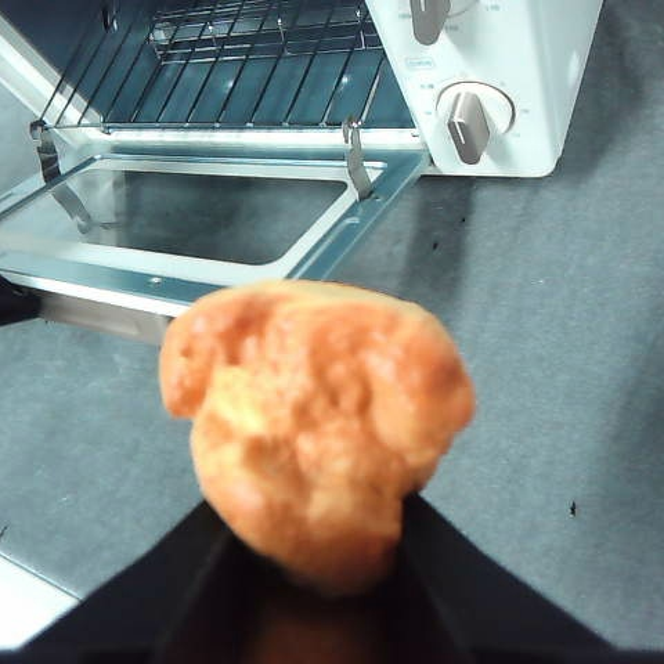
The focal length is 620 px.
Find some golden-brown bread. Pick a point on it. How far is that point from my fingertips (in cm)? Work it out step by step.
Where the fingertips would meet: pixel (315, 479), depth: about 12.3 cm
Golden-brown bread: pixel (328, 393), depth: about 8.5 cm
Ahead = object depth - fingertip depth = 8.5 - 12.3 = -3.8 cm
Right of the fingertips: about 0.2 cm
Down from the fingertips: about -2.1 cm
Total distance = sqrt(ahead^2 + right^2 + down^2) = sqrt((-3.8)^2 + 0.2^2 + (-2.1)^2) = 4.3 cm
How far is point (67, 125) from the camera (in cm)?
46.7
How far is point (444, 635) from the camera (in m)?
0.072
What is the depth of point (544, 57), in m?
0.267
